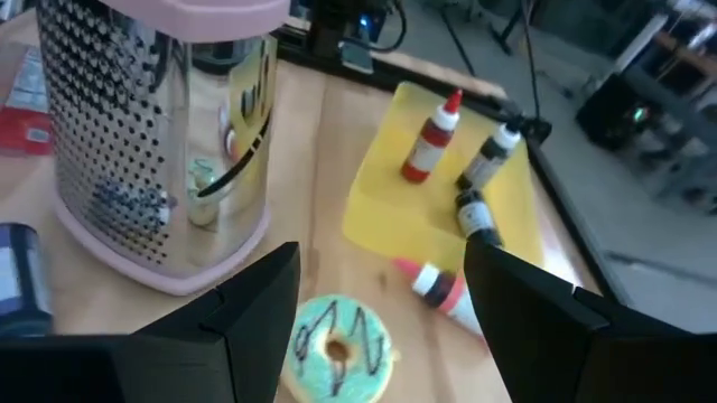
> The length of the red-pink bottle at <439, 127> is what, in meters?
0.122 m
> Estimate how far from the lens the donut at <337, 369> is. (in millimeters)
238 mm
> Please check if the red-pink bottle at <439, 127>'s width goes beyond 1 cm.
yes
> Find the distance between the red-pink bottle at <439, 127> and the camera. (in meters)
0.401 m
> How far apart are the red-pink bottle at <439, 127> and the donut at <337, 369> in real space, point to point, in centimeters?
27.1 cm
